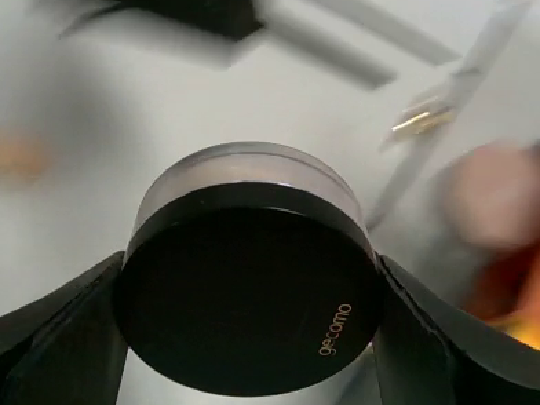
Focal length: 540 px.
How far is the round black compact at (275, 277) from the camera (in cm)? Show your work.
Physical span: about 6.1 cm
Edges: (131, 234), (381, 310)
Apparent span = sqrt((381 - 131)^2 + (310 - 234)^2) = 261 px
Distance = focal length * physical span / apparent span = 540 * 6.1 / 261 = 12.6 cm
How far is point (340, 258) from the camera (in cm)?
11.9
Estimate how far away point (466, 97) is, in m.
0.57
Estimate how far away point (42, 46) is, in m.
0.51
